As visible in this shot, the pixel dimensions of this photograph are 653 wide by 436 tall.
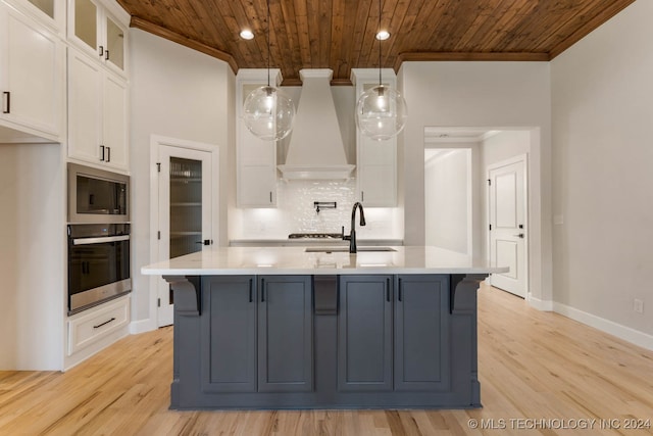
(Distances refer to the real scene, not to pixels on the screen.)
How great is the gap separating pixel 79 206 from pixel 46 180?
0.29 meters

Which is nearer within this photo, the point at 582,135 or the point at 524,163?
the point at 582,135

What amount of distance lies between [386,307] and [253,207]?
3097 millimetres

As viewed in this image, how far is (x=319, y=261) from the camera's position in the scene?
80.1 inches

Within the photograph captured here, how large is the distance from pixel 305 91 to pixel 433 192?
180 inches

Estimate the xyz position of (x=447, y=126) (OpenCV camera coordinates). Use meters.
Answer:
(1.51, -1.15, 4.31)

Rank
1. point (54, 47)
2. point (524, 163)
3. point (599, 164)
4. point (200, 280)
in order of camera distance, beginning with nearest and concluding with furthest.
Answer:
1. point (200, 280)
2. point (54, 47)
3. point (599, 164)
4. point (524, 163)

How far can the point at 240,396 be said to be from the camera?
2084 millimetres

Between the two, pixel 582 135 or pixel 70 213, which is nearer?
pixel 70 213

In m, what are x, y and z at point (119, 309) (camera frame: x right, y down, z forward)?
(-2.00, 0.89, 3.32)

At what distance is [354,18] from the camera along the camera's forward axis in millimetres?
3553

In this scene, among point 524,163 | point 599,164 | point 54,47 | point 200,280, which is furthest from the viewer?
point 524,163

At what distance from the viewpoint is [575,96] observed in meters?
3.88

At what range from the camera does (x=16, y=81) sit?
228cm

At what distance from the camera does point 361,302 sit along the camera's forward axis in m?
2.10

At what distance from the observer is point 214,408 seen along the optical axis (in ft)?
6.81

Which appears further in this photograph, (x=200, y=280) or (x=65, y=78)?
(x=65, y=78)

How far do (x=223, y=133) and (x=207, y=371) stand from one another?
9.75 ft

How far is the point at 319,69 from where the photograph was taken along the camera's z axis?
476 centimetres

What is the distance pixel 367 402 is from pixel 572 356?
2.01m

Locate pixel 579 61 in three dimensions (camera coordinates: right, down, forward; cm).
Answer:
(281, -174, 382)

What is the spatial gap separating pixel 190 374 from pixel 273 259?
0.85 meters

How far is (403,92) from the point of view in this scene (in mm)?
4309
